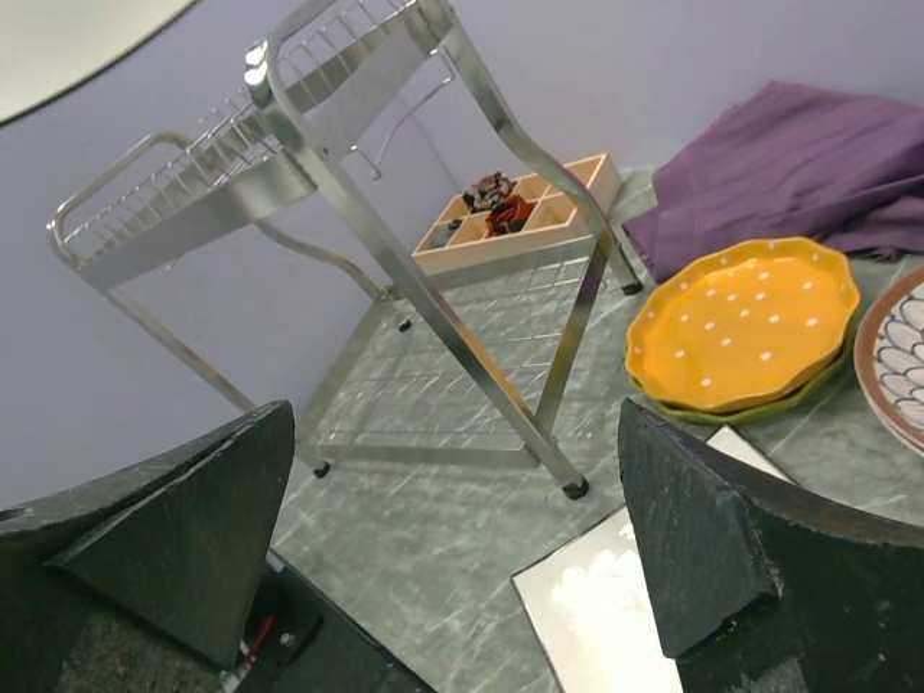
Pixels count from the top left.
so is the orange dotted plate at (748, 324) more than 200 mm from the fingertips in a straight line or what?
yes
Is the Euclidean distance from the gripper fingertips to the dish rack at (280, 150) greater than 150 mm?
yes
